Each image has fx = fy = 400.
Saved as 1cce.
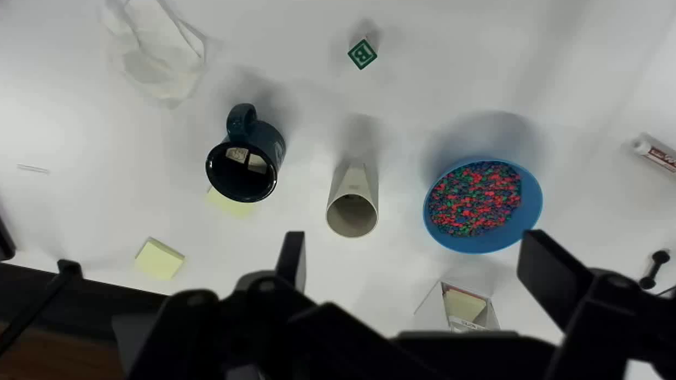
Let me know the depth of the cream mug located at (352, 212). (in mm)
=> About 664 mm
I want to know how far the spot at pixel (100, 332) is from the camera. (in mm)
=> About 2382 mm
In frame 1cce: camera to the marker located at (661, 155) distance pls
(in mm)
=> About 585 mm
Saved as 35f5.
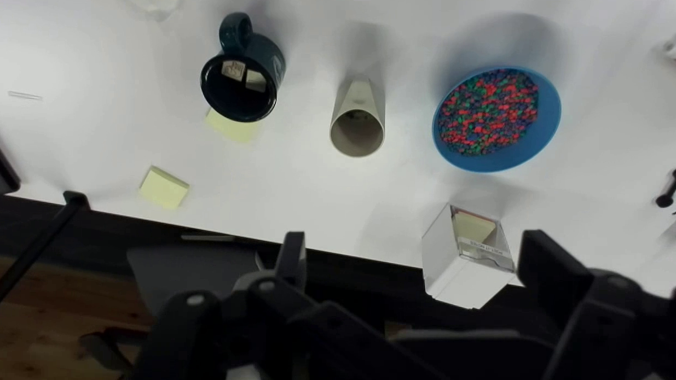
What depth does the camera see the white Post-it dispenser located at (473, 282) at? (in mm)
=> About 690 mm
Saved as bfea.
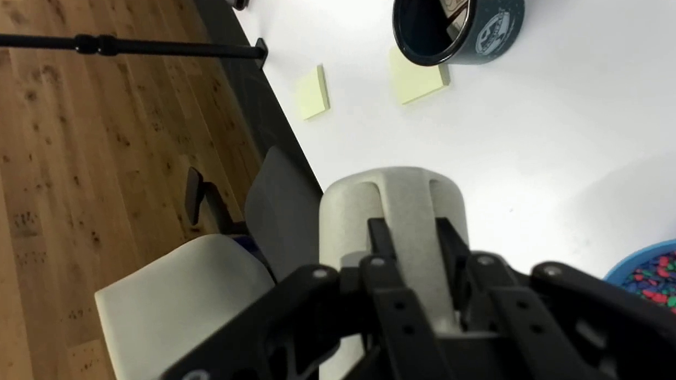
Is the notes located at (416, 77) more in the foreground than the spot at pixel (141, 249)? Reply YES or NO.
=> YES
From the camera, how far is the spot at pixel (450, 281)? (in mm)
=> About 140 mm
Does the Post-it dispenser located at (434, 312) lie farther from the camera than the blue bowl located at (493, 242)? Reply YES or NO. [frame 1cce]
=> YES
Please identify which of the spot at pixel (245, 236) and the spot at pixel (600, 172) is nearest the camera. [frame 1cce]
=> The spot at pixel (600, 172)
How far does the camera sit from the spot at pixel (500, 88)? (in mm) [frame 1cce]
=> About 571 mm
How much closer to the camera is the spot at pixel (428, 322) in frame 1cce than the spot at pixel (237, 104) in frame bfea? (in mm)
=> 2236 mm
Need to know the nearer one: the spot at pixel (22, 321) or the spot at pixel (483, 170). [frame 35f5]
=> The spot at pixel (483, 170)
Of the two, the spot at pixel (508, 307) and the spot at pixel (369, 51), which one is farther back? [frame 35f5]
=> The spot at pixel (508, 307)
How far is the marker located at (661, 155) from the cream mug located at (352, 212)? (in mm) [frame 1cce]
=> About 463 mm
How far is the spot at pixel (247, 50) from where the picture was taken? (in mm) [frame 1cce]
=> About 581 mm
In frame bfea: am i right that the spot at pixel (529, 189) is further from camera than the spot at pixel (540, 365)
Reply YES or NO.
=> YES
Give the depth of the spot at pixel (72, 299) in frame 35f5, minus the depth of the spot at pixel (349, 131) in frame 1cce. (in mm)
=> 1760 mm
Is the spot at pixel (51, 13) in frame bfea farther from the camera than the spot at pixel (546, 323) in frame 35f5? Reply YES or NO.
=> YES
